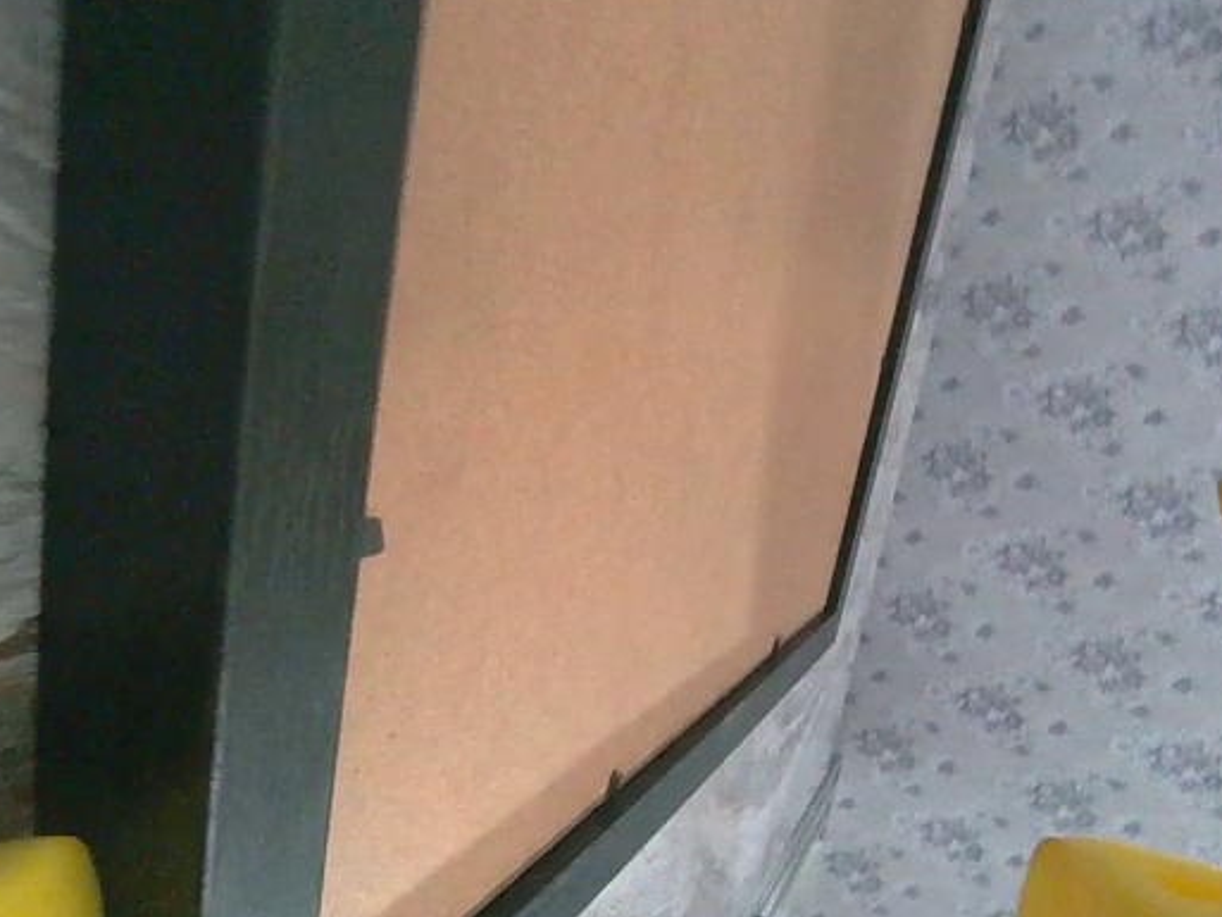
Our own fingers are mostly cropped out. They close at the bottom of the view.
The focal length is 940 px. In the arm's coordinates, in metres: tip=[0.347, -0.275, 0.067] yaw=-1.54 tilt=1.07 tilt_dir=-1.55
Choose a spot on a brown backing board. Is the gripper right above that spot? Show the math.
Brown backing board: at (668, 158)
Spot straight below the gripper: (307, 785)
Error right in the picture ~ 0.132 m
Error up in the picture ~ 0.058 m
Picture right, in the arm's axes = (cos(yaw), sin(yaw)) = (cos(-1.54), sin(-1.54)) = (0.031, -1.000)
Picture up, in the arm's axes = (-sin(yaw), cos(yaw)) = (1.000, 0.031)
Move = error right * picture right + error up * picture up = 0.132 * (0.031, -1.000) + 0.058 * (1.000, 0.031) = (0.062, -0.130) m
Goal = tip + move = (0.347, -0.275) + (0.062, -0.130) = (0.409, -0.405) m
Distance to move = sqrt(0.062**2 + (-0.130)**2) = 0.144 m
Lined up (within 0.02 m)? 0.144 >= 0.02, so no
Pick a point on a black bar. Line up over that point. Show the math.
Black bar: at (234, 98)
Spot straight below the gripper: (307, 785)
Error right in the picture ~ 0.004 m
Error up in the picture ~ 0.071 m
Picture right, in the arm's axes = (cos(yaw), sin(yaw)) = (cos(-1.54), sin(-1.54)) = (0.031, -1.000)
Picture up, in the arm's axes = (-sin(yaw), cos(yaw)) = (1.000, 0.031)
Move = error right * picture right + error up * picture up = 0.004 * (0.031, -1.000) + 0.071 * (1.000, 0.031) = (0.071, -0.002) m
Goal = tip + move = (0.347, -0.275) + (0.071, -0.002) = (0.418, -0.277) m
Distance to move = sqrt(0.071**2 + (-0.002)**2) = 0.071 m
Already lined up (within 0.02 m)? 0.071 >= 0.02, so no
